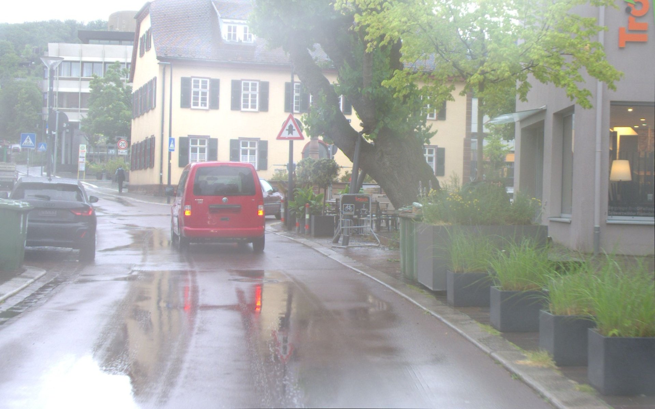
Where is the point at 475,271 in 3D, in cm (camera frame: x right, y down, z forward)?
(177, 83, 1379)

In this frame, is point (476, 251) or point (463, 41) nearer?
point (476, 251)

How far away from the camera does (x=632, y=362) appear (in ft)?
25.6

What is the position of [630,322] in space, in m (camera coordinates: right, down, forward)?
(2.11, 0.84, 8.05)

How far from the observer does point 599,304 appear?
369 inches

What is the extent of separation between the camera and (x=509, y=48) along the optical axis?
47.1ft

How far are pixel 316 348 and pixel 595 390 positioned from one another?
23751 mm

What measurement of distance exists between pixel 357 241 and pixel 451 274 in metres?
10.3

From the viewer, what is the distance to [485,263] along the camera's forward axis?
1381cm

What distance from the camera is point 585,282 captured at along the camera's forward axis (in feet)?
30.7

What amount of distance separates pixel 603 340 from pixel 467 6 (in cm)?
745

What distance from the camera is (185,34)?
61421 millimetres

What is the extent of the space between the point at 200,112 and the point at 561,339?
5225 cm

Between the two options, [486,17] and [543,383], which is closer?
[543,383]

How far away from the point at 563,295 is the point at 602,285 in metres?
1.23

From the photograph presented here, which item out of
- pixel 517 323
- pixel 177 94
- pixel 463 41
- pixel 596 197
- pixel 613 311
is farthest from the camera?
pixel 177 94

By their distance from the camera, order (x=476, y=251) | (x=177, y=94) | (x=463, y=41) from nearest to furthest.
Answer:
(x=476, y=251) < (x=463, y=41) < (x=177, y=94)

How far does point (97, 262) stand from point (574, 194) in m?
11.3

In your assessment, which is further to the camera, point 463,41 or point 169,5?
point 169,5

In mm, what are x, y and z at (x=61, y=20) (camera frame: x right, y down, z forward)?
(-10843, -7377, 48124)

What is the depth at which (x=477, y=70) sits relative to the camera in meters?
15.1

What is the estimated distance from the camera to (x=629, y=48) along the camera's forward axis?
22.9 m

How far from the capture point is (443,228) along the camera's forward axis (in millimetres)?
14861
